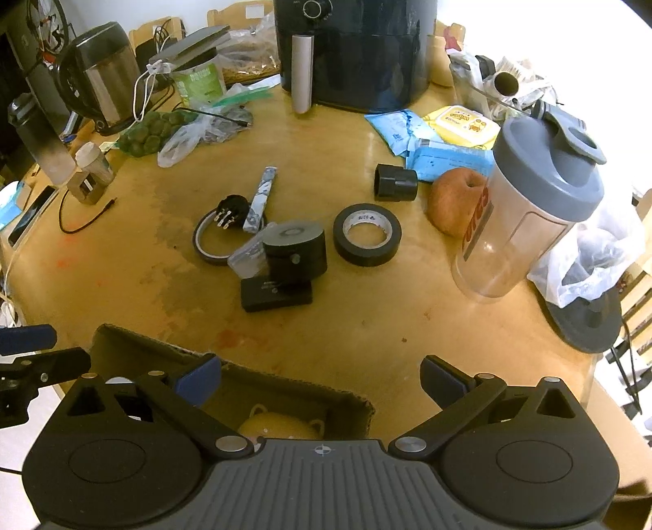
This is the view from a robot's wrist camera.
The physical width of the black tape roll @ (365, 256) comes out to 7.1 cm.
distance from the black tape roll @ (365, 256) to the grey lid @ (546, 155) is roughly 19.6 cm
The grey lid @ (546, 155) sits 13.8 cm from the camera.
